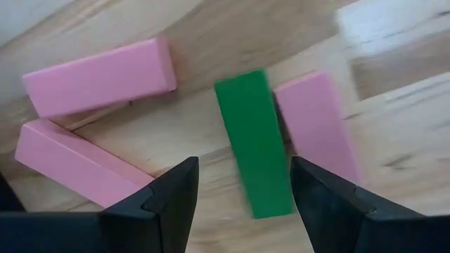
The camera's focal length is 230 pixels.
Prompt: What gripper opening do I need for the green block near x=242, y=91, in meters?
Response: 0.024 m.

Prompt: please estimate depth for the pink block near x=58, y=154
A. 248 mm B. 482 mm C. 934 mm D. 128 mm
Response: D. 128 mm

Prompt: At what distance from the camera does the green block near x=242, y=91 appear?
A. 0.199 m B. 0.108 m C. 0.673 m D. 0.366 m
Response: B. 0.108 m

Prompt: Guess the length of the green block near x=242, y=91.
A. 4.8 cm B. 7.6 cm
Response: B. 7.6 cm

